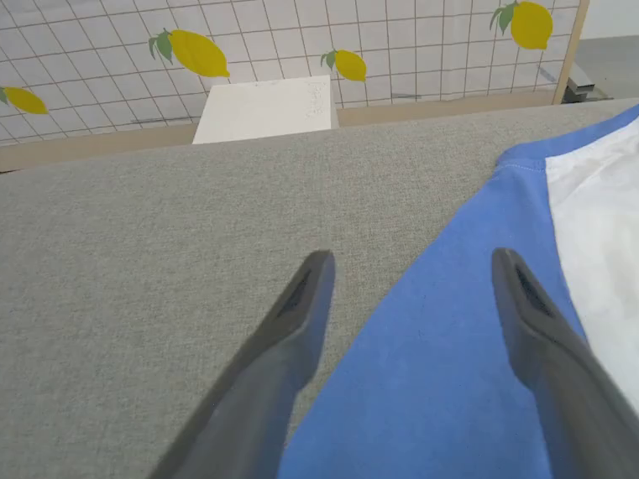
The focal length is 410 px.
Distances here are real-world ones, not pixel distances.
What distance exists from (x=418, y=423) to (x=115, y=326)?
0.154 m

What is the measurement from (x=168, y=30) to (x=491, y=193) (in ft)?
2.257

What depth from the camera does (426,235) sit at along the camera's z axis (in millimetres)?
218

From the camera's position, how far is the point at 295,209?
252 millimetres

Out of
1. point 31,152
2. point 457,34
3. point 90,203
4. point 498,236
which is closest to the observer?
point 498,236

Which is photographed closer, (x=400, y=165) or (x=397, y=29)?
(x=400, y=165)

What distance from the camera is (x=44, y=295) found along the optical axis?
9.64 inches

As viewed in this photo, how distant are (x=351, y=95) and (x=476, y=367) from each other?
0.721 m

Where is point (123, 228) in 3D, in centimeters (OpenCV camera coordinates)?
(-11.6, -0.7, 27.0)

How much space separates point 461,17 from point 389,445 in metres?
0.734

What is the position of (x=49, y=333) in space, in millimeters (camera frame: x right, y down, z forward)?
(-132, 47, 227)

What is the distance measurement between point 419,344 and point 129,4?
2.450ft

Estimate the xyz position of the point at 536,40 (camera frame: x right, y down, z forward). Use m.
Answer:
(0.399, -0.372, 0.693)

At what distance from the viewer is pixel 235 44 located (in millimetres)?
733

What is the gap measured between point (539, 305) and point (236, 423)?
0.063 metres

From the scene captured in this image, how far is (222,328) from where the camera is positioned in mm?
205

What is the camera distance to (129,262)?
0.248 meters

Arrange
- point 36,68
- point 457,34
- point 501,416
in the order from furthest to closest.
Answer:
point 36,68
point 457,34
point 501,416

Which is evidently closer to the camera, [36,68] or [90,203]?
[90,203]

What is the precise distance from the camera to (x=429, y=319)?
0.181 m

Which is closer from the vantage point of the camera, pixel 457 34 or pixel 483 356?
pixel 483 356

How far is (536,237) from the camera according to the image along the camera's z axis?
0.195 metres

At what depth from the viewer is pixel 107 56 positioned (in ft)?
2.491
